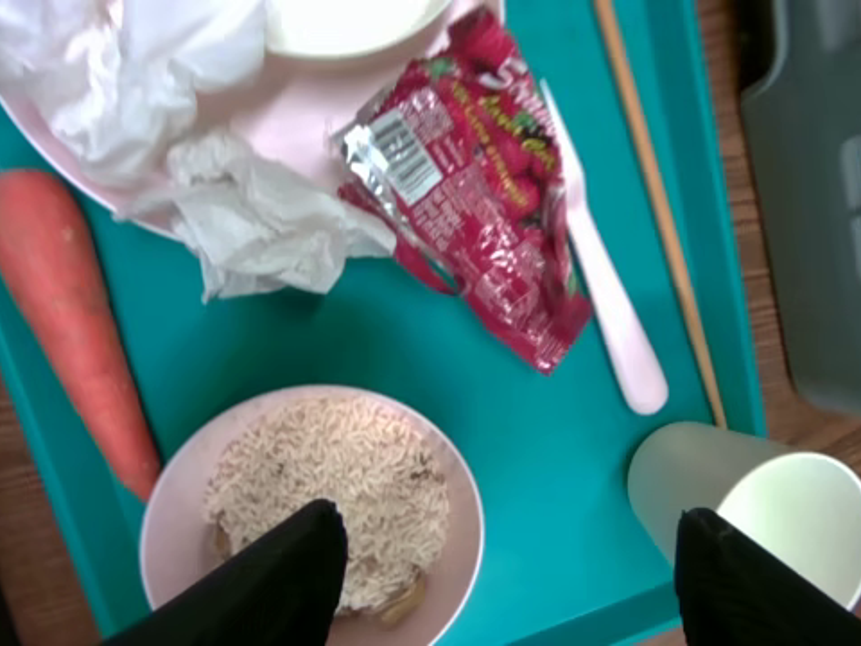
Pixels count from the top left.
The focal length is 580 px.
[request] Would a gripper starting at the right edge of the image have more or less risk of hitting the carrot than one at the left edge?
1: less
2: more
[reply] 1
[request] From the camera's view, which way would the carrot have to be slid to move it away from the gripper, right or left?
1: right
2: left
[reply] 2
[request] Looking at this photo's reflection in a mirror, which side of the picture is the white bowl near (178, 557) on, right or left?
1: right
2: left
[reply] 1
